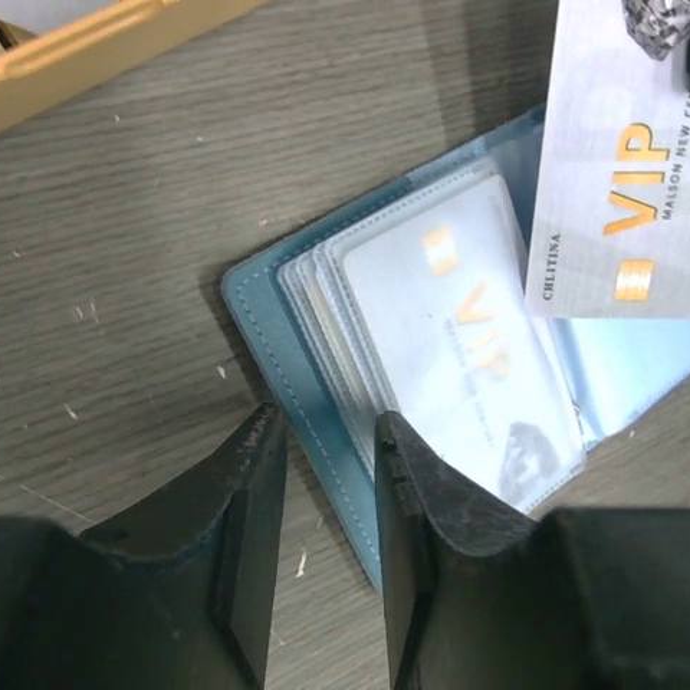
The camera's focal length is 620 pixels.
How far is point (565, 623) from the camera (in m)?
0.036
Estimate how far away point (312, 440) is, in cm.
15.5
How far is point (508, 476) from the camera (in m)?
0.169
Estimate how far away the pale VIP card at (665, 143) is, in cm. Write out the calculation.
Physical size ≈ 6.5 cm
Edge pixels: (645, 317), (676, 50)
Size in pixels = √((676 - 645)² + (317 - 50)²) = 269 px
Distance = focal length · physical size / size in pixels = 620 · 6.5 / 269 = 15.0 cm
